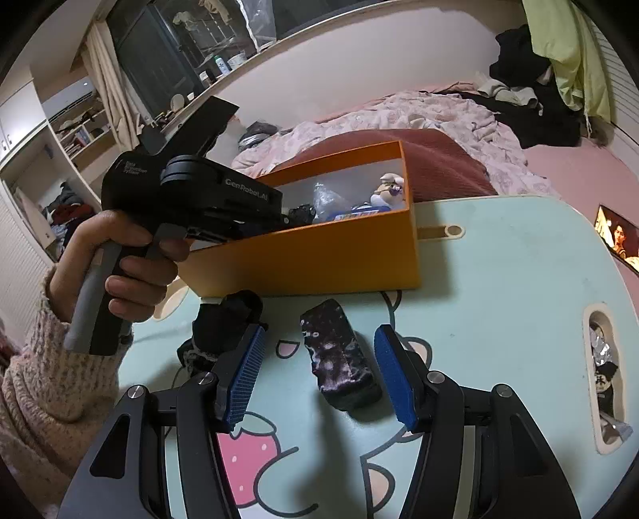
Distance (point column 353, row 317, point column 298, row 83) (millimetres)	1349
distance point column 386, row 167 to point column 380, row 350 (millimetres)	188
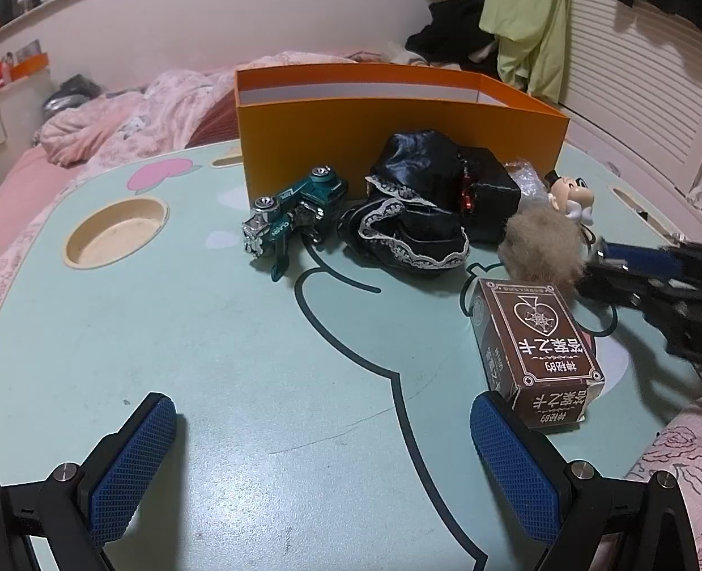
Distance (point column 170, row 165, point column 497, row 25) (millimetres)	1098
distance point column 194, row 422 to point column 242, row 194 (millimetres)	154
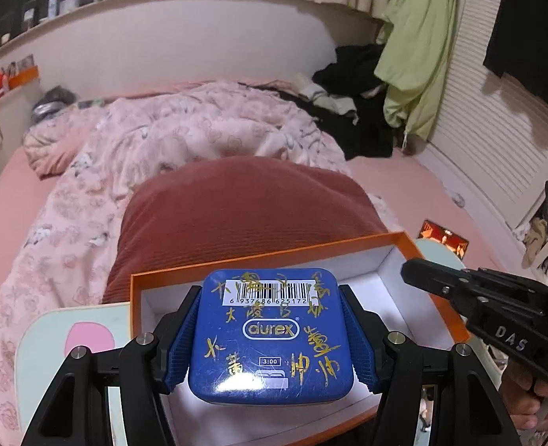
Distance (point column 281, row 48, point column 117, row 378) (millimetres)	1309
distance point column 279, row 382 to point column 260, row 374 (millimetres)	7
